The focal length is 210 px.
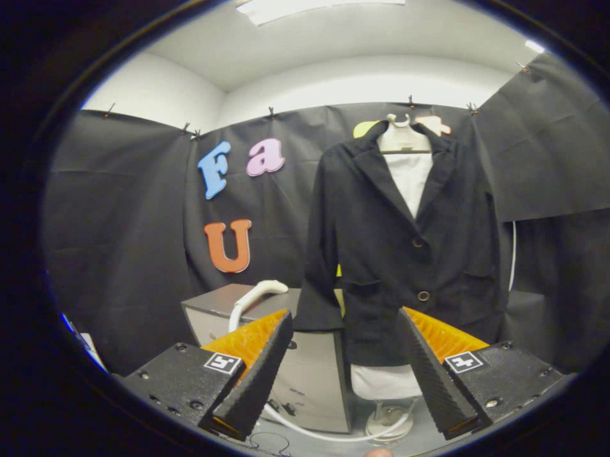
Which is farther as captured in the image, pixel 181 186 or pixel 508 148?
pixel 181 186

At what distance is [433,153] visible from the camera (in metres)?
0.385

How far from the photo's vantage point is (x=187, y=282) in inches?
40.42

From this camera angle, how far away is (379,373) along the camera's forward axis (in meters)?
0.337

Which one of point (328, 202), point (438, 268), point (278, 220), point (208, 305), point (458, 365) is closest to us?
point (458, 365)

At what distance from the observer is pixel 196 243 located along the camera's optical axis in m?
1.045

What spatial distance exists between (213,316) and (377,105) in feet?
4.204

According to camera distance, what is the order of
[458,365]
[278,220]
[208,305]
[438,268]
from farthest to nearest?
1. [278,220]
2. [208,305]
3. [438,268]
4. [458,365]

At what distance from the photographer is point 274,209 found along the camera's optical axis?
37.73 inches

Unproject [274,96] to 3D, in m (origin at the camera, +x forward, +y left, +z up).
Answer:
(1.142, 0.284, 1.062)

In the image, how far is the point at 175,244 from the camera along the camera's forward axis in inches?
38.80

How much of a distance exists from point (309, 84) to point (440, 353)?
155.4 centimetres

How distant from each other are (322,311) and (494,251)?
42.5cm

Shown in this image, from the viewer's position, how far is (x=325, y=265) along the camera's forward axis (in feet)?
1.545

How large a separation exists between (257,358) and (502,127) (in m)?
1.114

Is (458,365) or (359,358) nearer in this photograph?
(458,365)

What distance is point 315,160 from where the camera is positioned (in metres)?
0.918

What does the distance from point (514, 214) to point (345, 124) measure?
0.946 m

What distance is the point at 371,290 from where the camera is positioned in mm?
373

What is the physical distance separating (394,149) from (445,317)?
1.516 ft

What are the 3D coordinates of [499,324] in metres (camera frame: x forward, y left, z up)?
(0.552, -0.942, -0.582)

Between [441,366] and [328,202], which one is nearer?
[441,366]

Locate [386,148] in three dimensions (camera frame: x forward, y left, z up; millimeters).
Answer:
(432, -188, 227)
